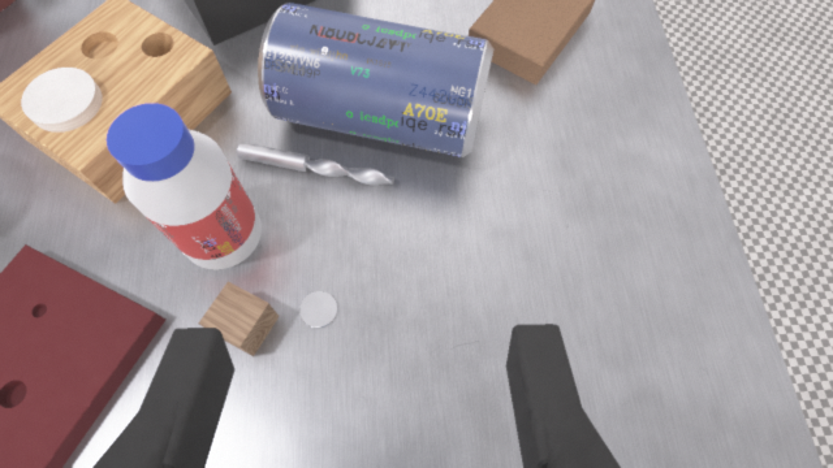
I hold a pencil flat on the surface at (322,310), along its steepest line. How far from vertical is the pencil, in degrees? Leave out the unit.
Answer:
90
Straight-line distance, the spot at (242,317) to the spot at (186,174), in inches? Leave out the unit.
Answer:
2.9
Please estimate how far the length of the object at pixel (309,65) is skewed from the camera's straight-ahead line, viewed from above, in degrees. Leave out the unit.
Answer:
80
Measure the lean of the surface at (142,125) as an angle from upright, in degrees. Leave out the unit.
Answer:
90
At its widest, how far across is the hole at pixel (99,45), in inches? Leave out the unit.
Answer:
0.8
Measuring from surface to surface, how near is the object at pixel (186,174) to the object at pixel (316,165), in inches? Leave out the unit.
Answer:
1.0
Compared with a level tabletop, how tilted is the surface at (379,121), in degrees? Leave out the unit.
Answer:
78
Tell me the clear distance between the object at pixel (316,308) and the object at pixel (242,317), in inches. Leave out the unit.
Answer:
0.4
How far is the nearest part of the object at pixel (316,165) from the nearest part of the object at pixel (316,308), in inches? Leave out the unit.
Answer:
2.7
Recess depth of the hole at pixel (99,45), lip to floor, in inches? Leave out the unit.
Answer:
0.3
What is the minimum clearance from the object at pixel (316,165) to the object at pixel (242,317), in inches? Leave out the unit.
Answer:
3.2
